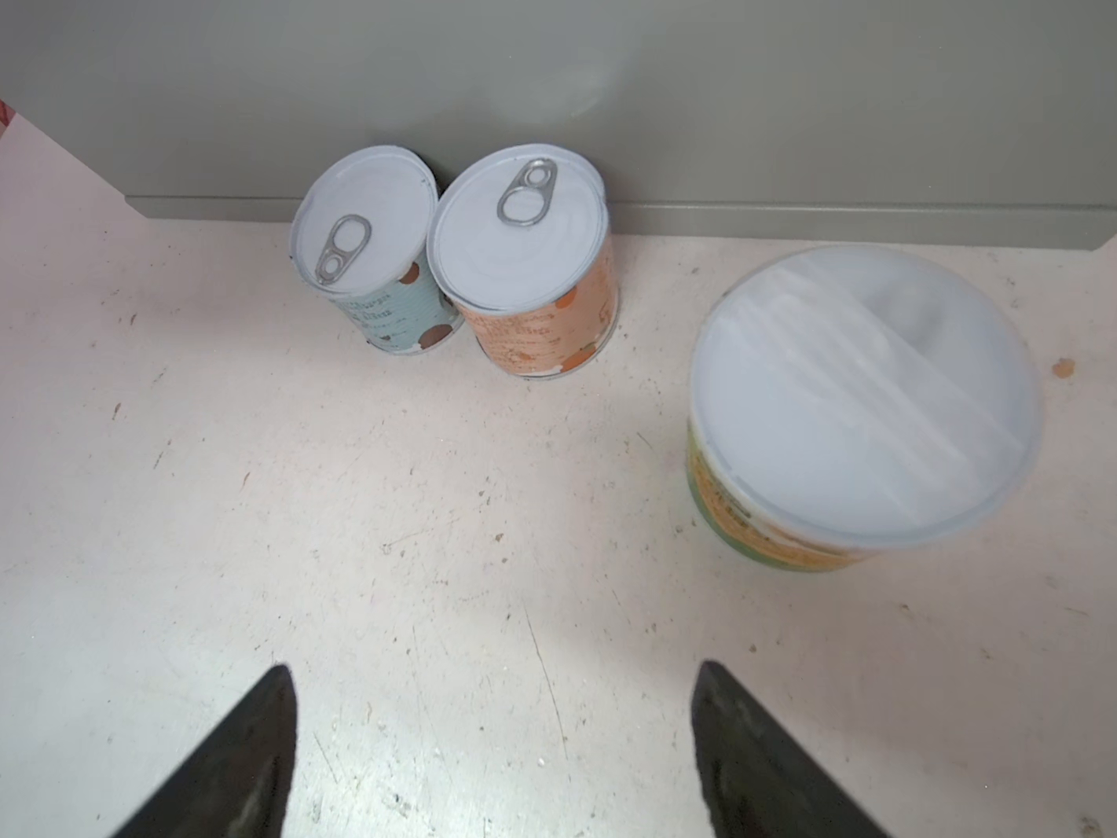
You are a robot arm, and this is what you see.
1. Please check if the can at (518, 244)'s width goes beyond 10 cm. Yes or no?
No.
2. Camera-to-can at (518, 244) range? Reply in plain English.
The can at (518, 244) is at a depth of 21.0 cm.
